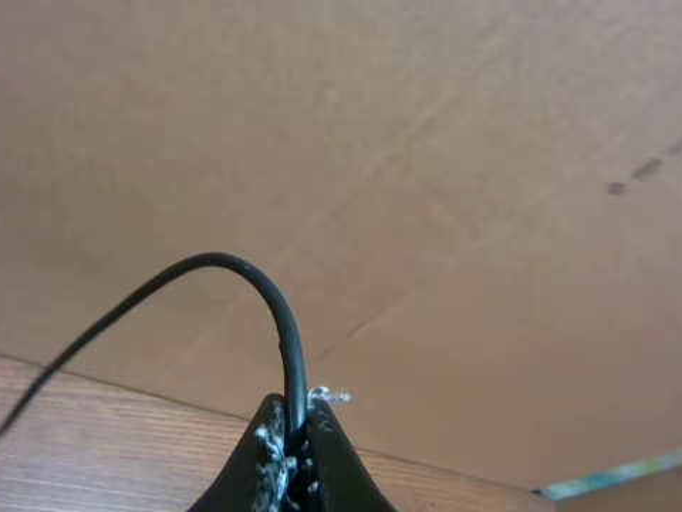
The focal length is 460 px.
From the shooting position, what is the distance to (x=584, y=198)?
405mm

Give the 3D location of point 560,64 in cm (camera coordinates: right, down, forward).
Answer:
(14.6, -12.8, 31.9)

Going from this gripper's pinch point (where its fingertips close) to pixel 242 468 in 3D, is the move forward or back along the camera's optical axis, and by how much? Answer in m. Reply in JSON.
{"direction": "back", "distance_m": 0.032}

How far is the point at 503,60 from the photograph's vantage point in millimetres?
313

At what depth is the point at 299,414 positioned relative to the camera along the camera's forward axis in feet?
0.276

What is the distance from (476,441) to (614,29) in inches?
24.91

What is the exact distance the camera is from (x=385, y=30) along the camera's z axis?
29.2 centimetres

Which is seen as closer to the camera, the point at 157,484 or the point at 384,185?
the point at 384,185

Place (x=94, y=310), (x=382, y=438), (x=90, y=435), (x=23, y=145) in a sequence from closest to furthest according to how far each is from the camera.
(x=23, y=145) < (x=94, y=310) < (x=90, y=435) < (x=382, y=438)

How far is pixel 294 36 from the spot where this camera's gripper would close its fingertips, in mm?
259

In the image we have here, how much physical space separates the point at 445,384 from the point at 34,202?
510 millimetres

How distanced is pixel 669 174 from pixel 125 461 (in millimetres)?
602

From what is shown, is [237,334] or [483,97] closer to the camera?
[483,97]

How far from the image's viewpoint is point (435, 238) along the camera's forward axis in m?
0.422

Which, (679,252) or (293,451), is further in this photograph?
(679,252)

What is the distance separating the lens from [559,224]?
424 millimetres

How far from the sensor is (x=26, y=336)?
0.466m

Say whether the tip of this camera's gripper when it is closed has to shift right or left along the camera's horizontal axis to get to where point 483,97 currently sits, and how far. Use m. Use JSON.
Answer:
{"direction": "right", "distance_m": 0.108}

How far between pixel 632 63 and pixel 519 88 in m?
0.074

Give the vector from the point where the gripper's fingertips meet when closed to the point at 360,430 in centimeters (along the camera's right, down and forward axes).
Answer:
(3.6, 22.7, 60.0)

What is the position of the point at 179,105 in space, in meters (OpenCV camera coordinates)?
(-0.112, -0.104, 0.311)

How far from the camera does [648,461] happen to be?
879 millimetres

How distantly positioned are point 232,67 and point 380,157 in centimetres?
12.6

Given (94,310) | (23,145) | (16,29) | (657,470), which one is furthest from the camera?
(657,470)

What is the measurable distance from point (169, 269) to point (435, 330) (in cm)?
30.0

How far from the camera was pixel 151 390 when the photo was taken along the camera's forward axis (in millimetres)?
564

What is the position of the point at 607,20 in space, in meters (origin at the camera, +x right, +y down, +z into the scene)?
(0.167, -0.148, 0.303)
